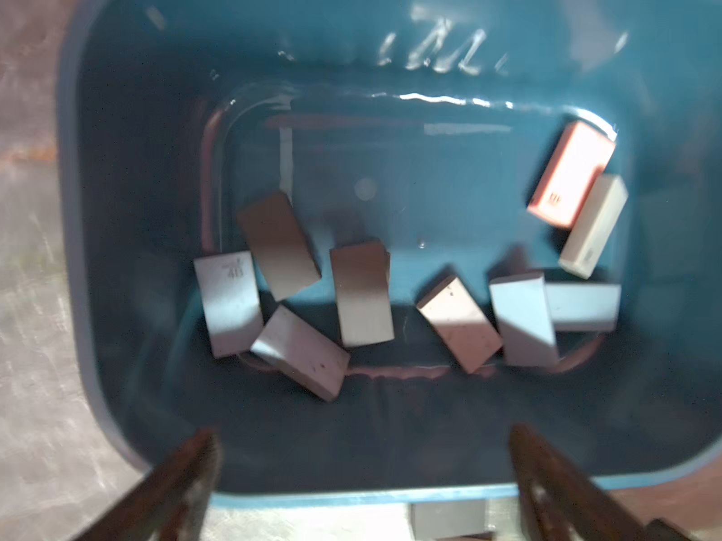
The storage box seen at (73, 262) has a depth from the camera of 3.4 inches.
Ranking the spot at (569, 233) and the boxed erasers seen at (362, 296) by depth, the farther comes out as the spot at (569, 233).
The distance from the camera to the spot at (443, 303) is 6.1 inches.
